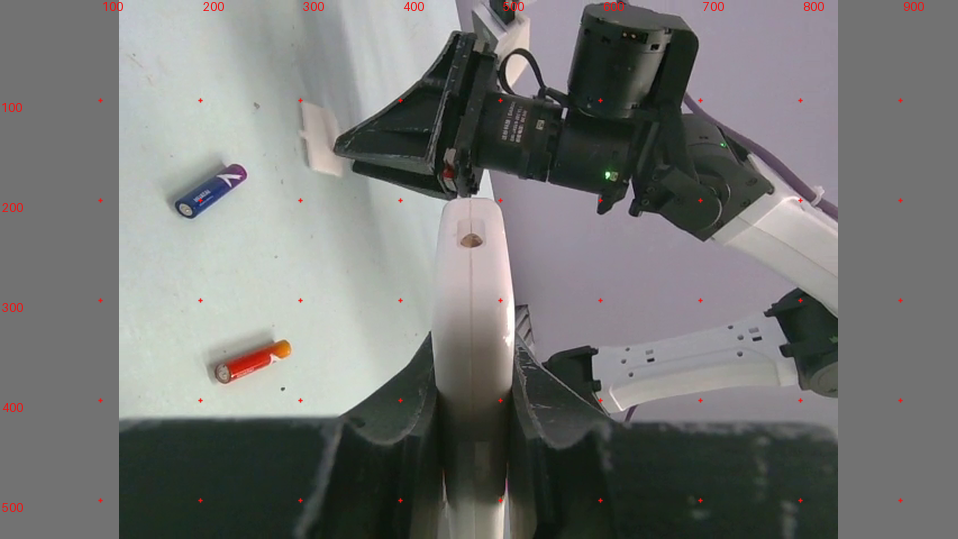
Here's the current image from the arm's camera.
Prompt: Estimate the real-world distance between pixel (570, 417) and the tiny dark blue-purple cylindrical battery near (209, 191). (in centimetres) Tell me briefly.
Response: That's roughly 21.0 cm.

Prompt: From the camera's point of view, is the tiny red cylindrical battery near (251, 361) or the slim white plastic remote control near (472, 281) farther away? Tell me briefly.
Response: The tiny red cylindrical battery, by depth.

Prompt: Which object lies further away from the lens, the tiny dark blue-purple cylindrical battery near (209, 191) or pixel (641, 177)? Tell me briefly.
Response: pixel (641, 177)

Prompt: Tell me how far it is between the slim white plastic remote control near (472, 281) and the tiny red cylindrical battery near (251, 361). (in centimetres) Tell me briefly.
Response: About 18.1 cm.

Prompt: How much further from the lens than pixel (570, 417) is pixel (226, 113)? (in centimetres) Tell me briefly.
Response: 15.4 cm more distance.

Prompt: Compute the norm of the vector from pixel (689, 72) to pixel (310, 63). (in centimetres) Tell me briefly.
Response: Just about 26.4 cm.

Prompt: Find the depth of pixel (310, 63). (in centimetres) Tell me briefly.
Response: The depth is 32.1 cm.

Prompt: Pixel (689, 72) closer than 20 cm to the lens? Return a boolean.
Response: false

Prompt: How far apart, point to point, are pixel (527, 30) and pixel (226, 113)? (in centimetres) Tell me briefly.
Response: Close to 22.8 cm.

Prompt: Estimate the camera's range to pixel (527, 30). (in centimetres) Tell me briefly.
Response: About 34.1 cm from the camera.

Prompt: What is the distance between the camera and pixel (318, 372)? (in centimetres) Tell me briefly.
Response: Looks like 28.3 cm.

